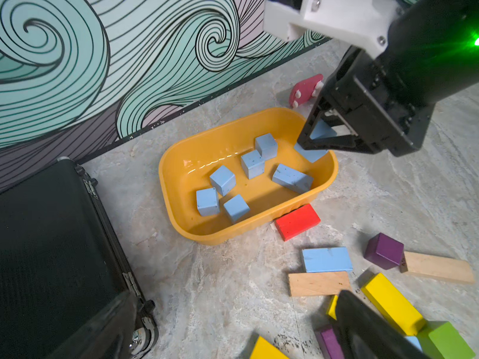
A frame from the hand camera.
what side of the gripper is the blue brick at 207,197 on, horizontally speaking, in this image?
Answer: left
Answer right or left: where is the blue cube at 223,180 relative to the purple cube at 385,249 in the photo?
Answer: left
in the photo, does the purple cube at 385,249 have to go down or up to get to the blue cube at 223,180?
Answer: up
